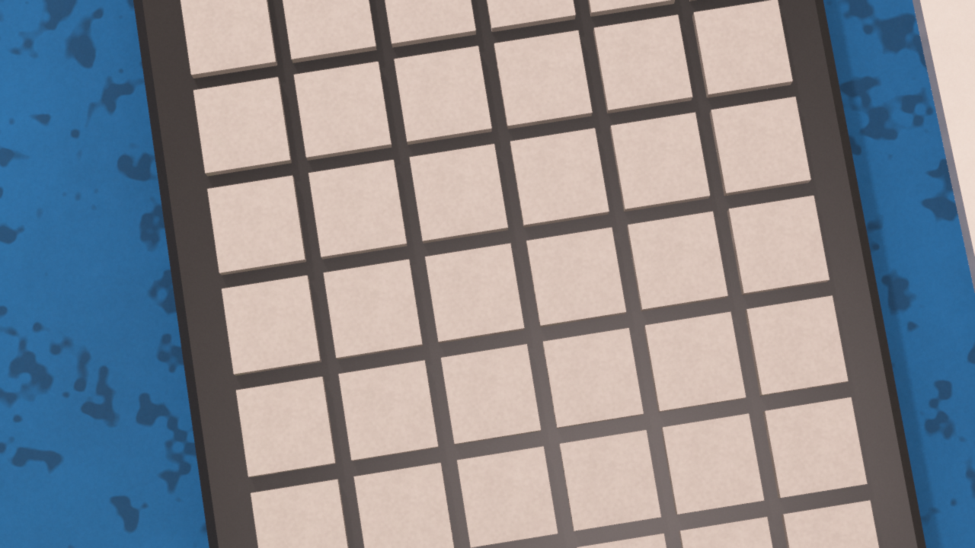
how far away is point column 370, row 70 from point column 672, row 542
Report lengths in meters. Digits only. Answer: 0.104
distance camera point column 187, row 431
Report lengths in meters. Digits only. Answer: 0.389
Could you tell me how far apart point column 222, row 455 and point column 703, row 39 really are (meters)? Digits only. Answer: 0.118
What's the depth to point column 20, row 541 (meters)? Digits only. Answer: 0.386
